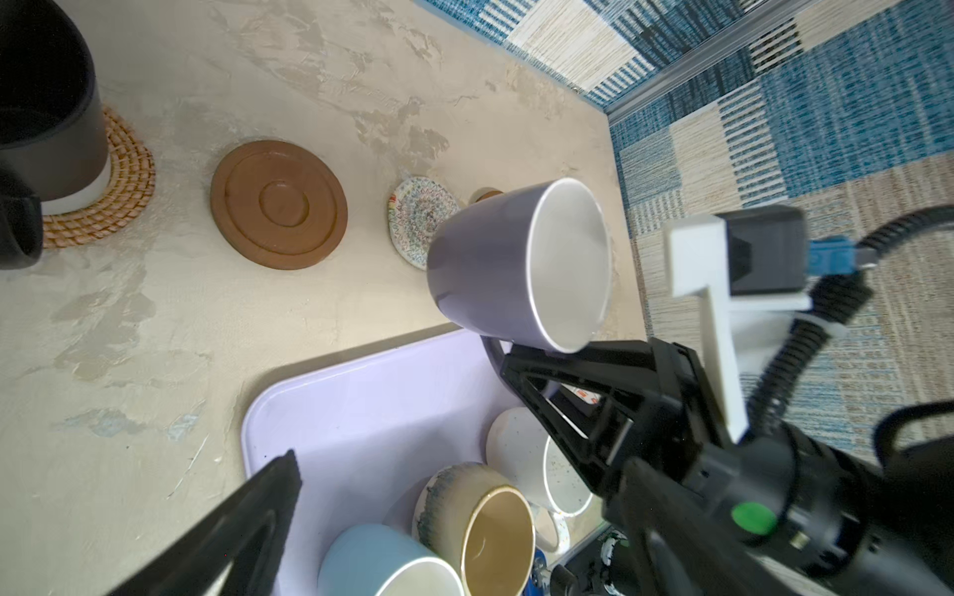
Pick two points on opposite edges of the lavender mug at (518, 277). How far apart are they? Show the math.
Actual span ≈ 11.5 cm
Edge pixels: (432, 298), (611, 255)
Apparent span = sqrt((611 - 432)^2 + (298 - 255)^2) = 184 px
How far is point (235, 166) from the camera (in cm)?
27.7
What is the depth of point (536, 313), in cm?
15.9
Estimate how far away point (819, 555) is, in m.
0.137
